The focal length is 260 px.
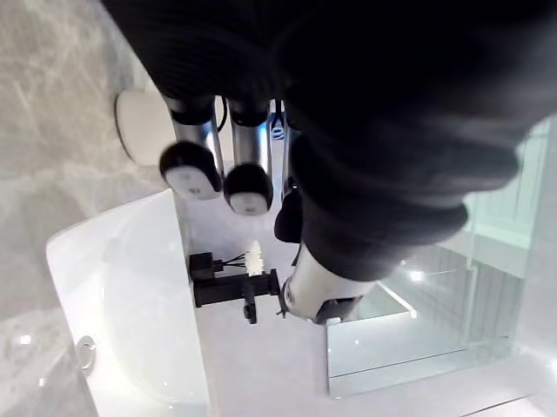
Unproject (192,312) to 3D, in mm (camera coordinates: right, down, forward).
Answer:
(-151, 157, 436)

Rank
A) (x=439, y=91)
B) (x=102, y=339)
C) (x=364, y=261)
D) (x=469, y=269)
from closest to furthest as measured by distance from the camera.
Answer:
(x=439, y=91)
(x=364, y=261)
(x=102, y=339)
(x=469, y=269)

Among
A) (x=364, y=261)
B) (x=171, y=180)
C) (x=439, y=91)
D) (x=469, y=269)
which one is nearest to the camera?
(x=439, y=91)

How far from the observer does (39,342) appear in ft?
0.33

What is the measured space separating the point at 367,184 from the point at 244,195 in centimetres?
7.1

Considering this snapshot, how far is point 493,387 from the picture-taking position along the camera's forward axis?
2.763 feet

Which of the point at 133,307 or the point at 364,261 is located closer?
the point at 364,261

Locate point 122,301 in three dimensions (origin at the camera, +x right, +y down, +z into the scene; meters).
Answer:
(-0.230, 0.120, 0.376)

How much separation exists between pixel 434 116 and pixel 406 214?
21mm

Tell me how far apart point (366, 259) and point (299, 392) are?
2.339 feet

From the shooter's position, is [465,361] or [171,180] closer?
[171,180]

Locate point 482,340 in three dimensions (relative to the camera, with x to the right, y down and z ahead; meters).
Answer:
(0.607, 0.378, 0.813)

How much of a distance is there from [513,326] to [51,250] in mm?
1134

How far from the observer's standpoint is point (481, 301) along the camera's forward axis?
31.25 inches

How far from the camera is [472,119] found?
44mm

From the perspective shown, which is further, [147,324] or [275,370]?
[275,370]

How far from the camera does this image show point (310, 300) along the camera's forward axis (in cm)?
9.5

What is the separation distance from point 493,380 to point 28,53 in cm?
121.5

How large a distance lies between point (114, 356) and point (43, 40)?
15.48 inches

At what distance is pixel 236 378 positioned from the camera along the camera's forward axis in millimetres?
598

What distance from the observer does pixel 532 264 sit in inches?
31.50

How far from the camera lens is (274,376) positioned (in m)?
0.62

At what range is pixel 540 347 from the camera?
860mm
